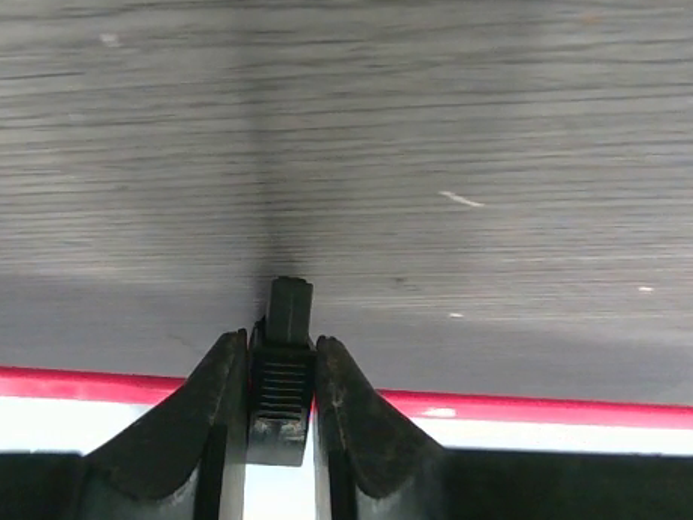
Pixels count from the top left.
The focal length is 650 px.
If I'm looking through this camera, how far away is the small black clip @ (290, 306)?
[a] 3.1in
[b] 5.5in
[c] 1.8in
b
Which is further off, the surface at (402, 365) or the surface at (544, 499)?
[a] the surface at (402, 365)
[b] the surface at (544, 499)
a
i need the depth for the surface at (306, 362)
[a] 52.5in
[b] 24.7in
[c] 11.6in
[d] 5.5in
d
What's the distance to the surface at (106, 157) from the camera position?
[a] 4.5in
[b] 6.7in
a
